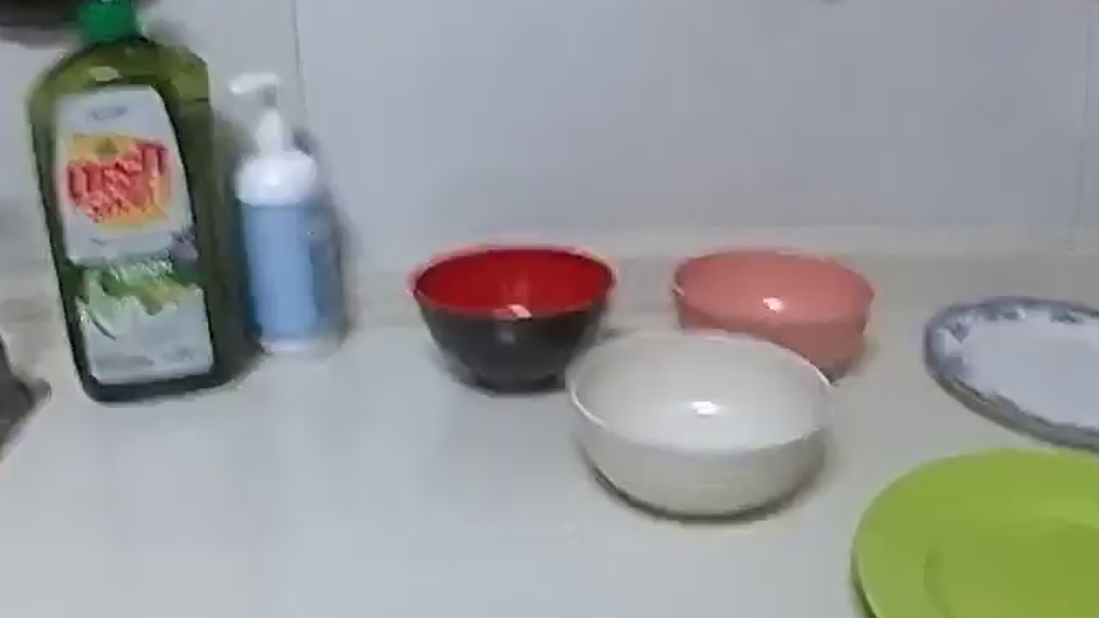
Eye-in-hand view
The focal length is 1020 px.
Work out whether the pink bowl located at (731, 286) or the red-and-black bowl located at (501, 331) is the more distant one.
the pink bowl
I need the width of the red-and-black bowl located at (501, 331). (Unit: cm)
around 9.2 cm
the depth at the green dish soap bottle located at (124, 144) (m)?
around 0.521 m
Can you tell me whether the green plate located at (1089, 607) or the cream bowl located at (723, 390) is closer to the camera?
the green plate
